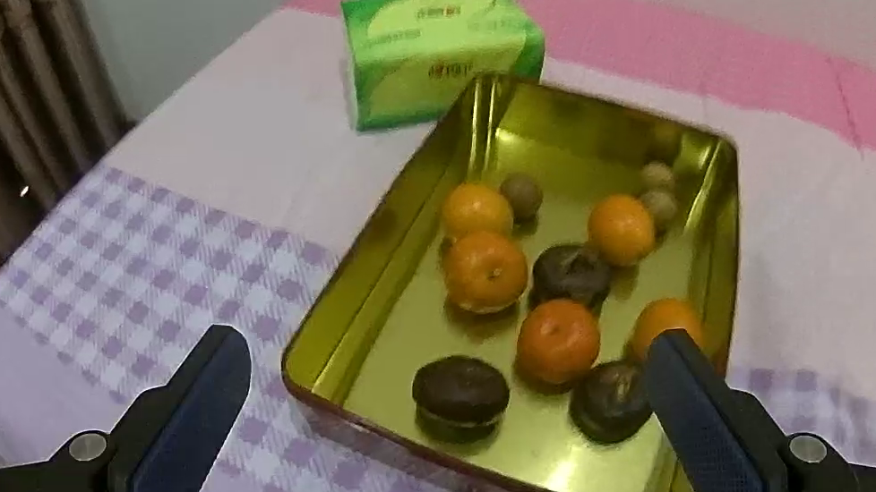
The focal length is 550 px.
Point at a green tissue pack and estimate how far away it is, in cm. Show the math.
Position in the image: (444, 58)
Edges: (349, 66), (544, 46)
Apparent span = sqrt((544 - 349)^2 + (66 - 46)^2) = 196 px
True span ≈ 13.3 cm
Depth = focal length * true span / apparent span = 550 * 13.3 / 196 = 37.3 cm
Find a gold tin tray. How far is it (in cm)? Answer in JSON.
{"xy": [355, 291], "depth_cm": 25.9}
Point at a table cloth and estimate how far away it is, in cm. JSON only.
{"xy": [131, 255], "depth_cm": 30.4}
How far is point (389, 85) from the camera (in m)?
0.360
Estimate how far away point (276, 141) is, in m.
0.378
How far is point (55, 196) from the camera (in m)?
0.960
